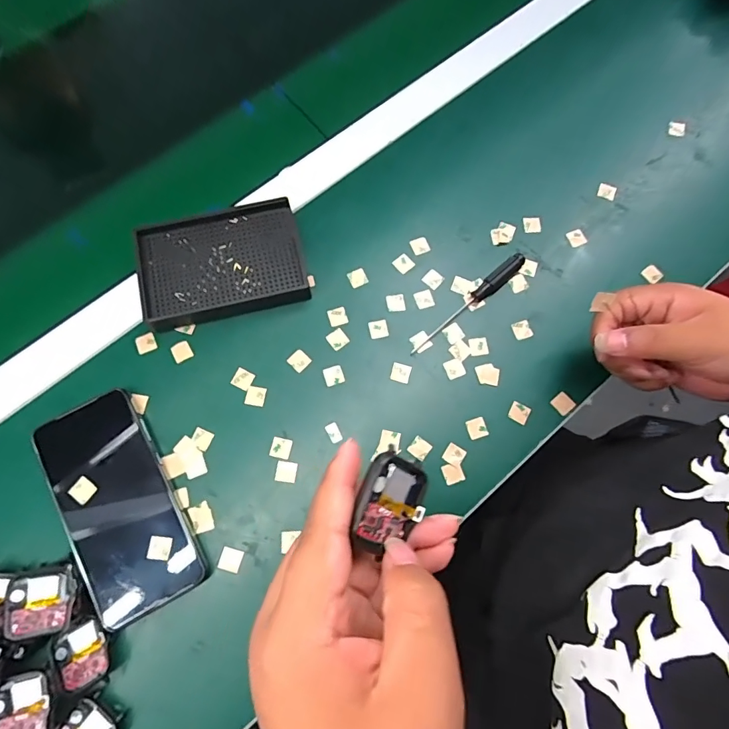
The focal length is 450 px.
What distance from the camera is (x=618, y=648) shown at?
0.676 feet

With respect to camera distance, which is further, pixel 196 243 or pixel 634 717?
pixel 196 243

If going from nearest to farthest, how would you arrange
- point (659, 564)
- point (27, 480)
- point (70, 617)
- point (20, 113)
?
point (659, 564)
point (70, 617)
point (27, 480)
point (20, 113)

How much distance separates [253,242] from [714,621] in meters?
0.38

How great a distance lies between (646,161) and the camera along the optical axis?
17.12 inches

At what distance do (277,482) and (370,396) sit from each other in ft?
0.33

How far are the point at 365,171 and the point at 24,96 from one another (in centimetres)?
83.2

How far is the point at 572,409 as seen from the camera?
370 mm

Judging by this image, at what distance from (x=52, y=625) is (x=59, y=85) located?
1000 millimetres

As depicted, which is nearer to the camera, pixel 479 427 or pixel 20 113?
pixel 479 427

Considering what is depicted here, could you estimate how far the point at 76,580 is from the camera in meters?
0.32

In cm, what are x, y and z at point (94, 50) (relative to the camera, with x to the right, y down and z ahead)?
(-51.7, -60.1, 85.5)

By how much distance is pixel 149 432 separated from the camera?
360 mm

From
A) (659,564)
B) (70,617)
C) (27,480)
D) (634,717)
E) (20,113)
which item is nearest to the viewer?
(634,717)

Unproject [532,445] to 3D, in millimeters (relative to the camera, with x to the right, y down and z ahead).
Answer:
(137, 66, 363)

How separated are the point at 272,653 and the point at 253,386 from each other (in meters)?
0.24

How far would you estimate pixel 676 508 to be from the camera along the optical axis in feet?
0.84

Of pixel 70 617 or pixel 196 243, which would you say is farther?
pixel 196 243

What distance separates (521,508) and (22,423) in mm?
414

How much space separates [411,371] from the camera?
377 millimetres

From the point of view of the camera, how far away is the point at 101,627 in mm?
314

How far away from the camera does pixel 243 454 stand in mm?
358

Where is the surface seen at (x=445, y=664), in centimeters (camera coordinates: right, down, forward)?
(2.8, 10.3, 15.3)
